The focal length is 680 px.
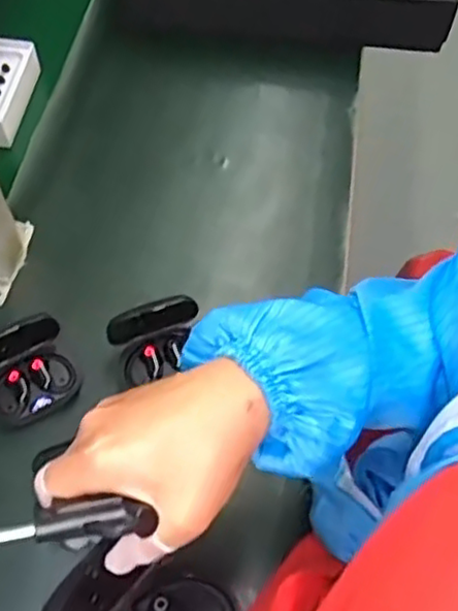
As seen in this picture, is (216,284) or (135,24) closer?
(216,284)

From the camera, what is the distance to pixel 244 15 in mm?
852

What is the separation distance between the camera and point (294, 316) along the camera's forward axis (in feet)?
1.18

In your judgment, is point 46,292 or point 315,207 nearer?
point 46,292

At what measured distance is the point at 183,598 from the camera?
38.8cm

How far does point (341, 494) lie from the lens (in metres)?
0.48

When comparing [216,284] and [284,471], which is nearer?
[284,471]

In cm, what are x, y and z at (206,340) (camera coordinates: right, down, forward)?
(-1.3, 1.9, 39.6)

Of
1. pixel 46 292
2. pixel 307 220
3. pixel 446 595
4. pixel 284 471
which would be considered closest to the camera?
pixel 446 595

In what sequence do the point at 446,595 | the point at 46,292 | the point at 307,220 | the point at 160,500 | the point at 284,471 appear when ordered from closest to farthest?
the point at 446,595 → the point at 160,500 → the point at 284,471 → the point at 46,292 → the point at 307,220

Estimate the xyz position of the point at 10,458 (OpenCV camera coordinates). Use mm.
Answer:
(-189, 130, 599)

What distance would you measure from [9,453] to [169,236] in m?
0.28

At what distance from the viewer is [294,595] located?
0.43 m

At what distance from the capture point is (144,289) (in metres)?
0.73

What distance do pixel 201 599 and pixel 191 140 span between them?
547 mm

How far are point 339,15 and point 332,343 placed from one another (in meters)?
0.63

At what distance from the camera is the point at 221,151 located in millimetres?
805

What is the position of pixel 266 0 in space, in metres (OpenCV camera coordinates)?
(0.048, -0.387, 0.832)

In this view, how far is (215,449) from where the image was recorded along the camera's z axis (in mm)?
334

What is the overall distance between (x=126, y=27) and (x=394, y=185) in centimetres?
104.2

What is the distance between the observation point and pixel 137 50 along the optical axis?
2.637 ft

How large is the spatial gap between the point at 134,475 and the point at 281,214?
1.656ft

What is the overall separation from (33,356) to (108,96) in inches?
12.41
